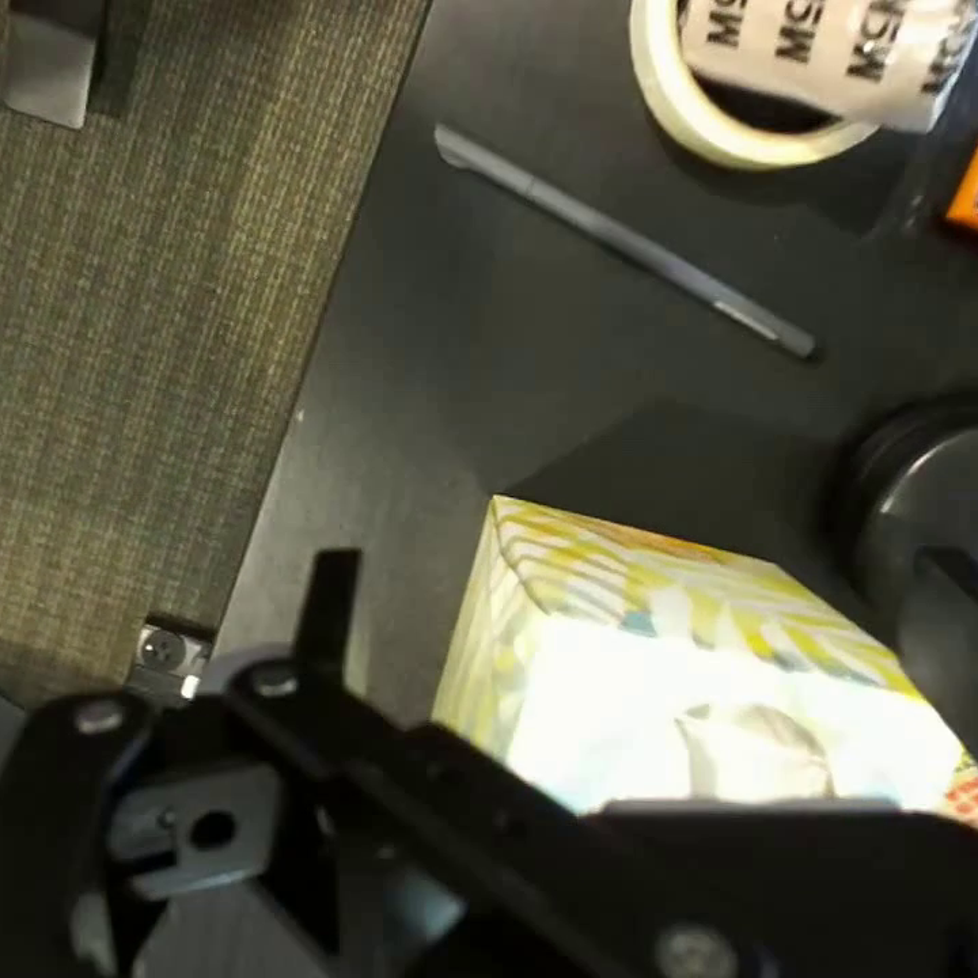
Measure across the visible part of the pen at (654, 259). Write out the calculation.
Physical size ≈ 15.4 cm
Opposite edges: (433, 136), (815, 348)
Apparent size = √((815 - 433)² + (348 - 136)²) = 437 px
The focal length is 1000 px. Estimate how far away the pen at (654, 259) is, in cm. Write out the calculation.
Distance = focal length × physical size / apparent size = 1000 × 15.4 / 437 = 35.2 cm
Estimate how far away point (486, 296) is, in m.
0.352
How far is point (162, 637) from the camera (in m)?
1.121
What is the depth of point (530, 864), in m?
0.080
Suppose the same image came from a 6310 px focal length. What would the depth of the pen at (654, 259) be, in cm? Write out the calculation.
Distance = focal length × physical size / apparent size = 6310 × 15.4 / 437 = 222.4 cm
